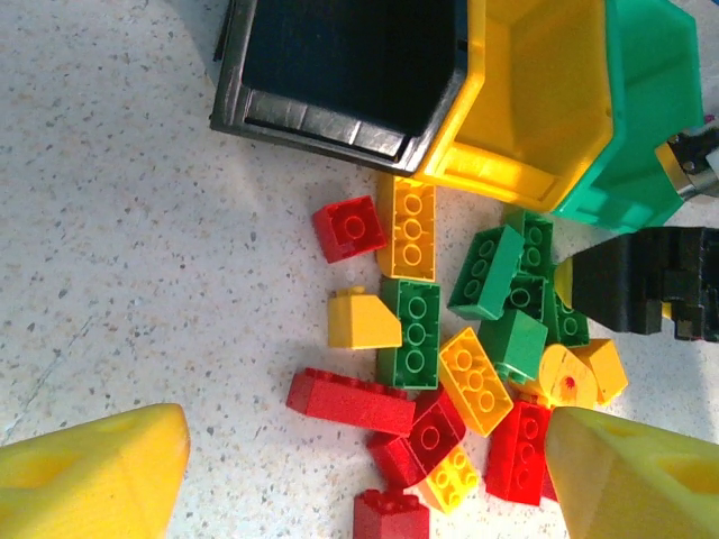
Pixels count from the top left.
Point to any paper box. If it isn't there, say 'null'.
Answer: null
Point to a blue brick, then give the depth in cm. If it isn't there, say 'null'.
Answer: null
